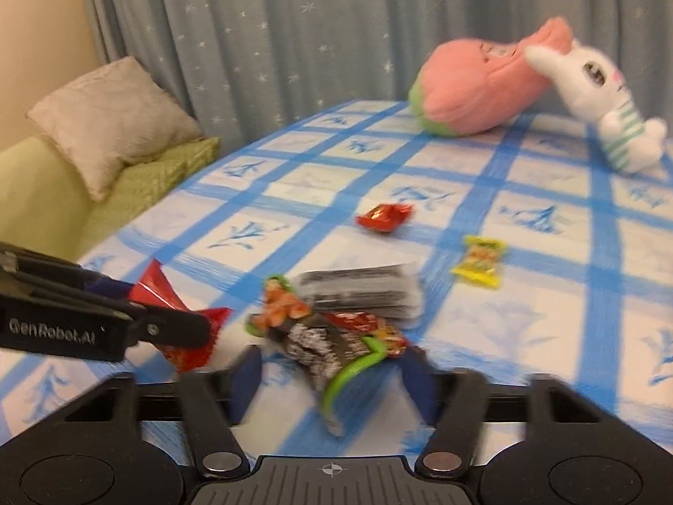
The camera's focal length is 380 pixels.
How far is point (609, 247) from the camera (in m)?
0.236
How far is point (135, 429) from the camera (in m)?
0.061
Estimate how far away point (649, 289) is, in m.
0.193
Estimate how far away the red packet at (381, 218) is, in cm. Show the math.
Actual size ≈ 4.3 cm
Edge pixels: (356, 218), (407, 218)
Apparent size = 407 − 356 = 51 px
Distance from the camera = focal length × actual size / apparent size = 380 × 4.3 / 51 = 32.0 cm
